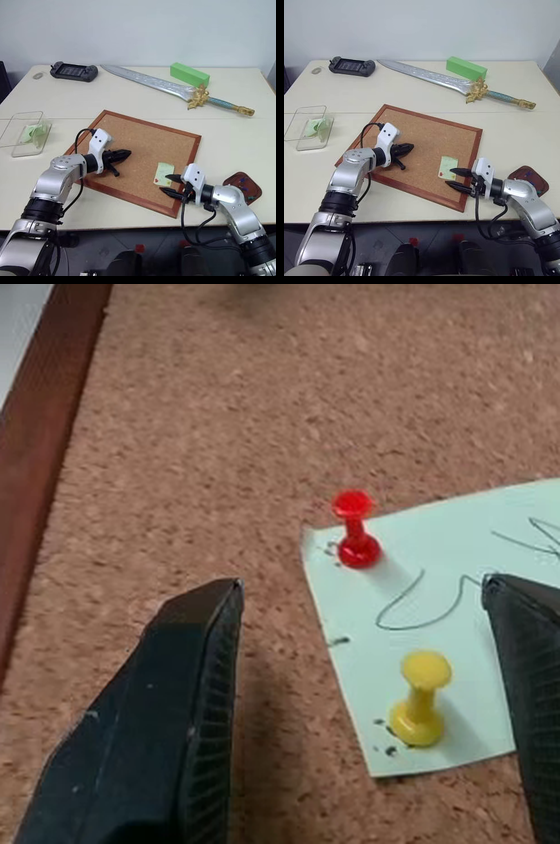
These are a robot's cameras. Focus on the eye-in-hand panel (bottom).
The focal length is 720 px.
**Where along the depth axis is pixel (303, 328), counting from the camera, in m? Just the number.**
0.185

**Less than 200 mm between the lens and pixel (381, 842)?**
yes

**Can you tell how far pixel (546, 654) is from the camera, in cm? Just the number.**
9.0

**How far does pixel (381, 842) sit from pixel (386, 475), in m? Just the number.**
0.073

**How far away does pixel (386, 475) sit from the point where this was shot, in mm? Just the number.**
142

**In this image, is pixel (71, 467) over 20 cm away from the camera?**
no

